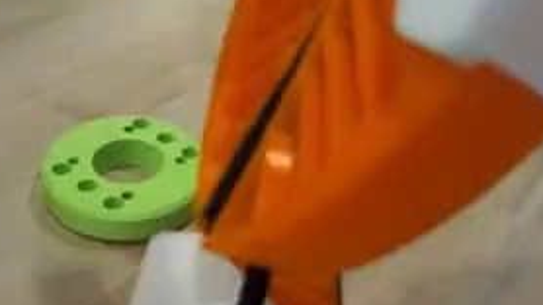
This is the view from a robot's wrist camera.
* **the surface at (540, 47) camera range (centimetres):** 10
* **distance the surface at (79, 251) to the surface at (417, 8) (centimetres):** 30
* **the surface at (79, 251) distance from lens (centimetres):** 37
